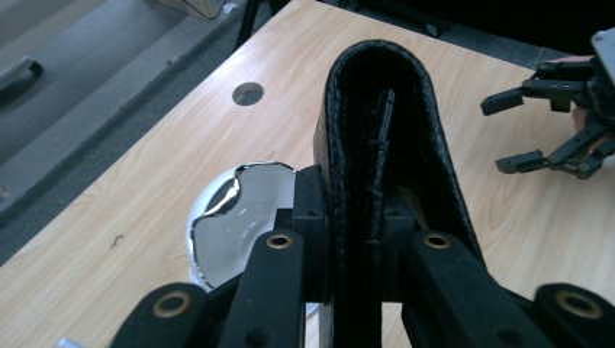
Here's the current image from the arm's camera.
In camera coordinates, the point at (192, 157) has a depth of 43.6 cm.
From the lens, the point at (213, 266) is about 28.1 cm away.
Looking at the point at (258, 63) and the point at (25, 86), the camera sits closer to the point at (258, 63).
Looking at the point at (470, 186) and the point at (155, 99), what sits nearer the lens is the point at (470, 186).
